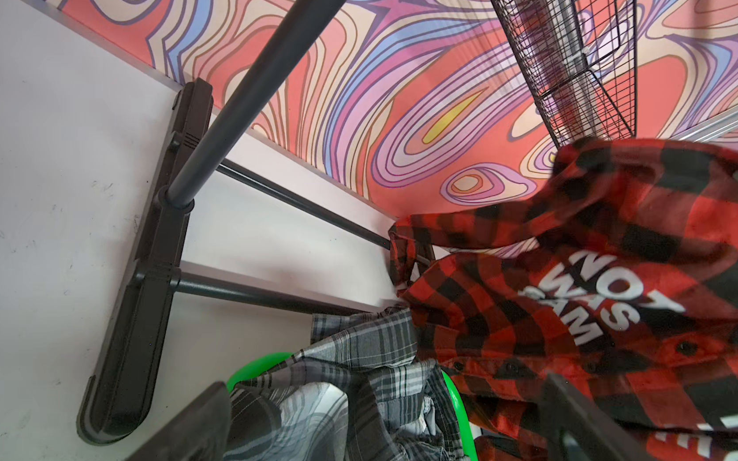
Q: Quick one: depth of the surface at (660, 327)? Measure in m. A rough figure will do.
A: about 0.30m
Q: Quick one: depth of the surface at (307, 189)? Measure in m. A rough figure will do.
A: about 0.54m
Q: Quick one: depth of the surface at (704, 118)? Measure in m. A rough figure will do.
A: about 0.68m
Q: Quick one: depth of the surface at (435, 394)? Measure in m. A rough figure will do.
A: about 0.37m
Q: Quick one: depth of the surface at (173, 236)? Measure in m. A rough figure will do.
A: about 0.29m
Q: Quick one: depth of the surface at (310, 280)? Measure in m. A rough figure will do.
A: about 0.45m
